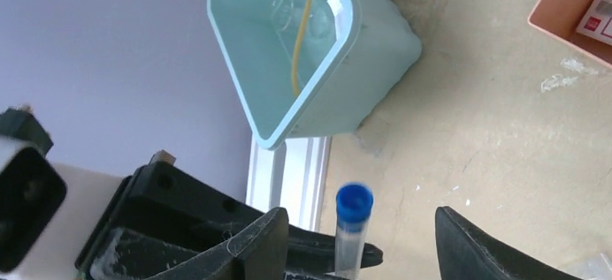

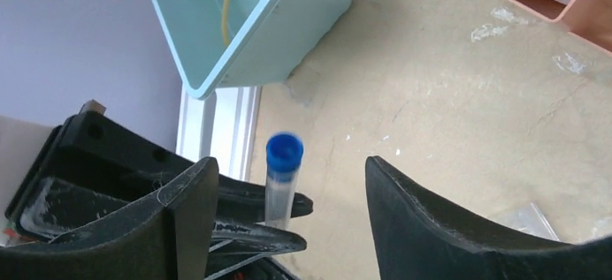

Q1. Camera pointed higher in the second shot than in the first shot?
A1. No

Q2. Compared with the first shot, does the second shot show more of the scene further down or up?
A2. Down

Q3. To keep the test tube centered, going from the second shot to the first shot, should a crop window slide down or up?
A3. Down

